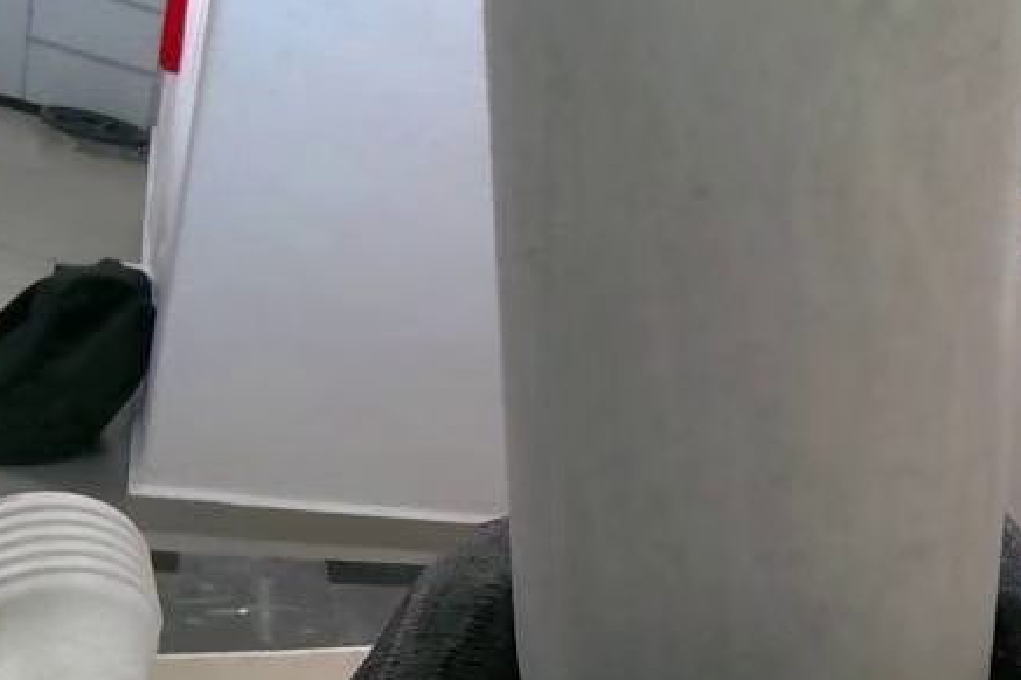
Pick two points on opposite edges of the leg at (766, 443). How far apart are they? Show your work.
Physical size ≈ 3.3 cm
Edge pixels: (508, 443), (1005, 443)
Apparent size = 1005 - 508 = 497 px
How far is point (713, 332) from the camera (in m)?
0.06
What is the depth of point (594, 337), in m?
0.06
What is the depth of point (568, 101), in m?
0.06
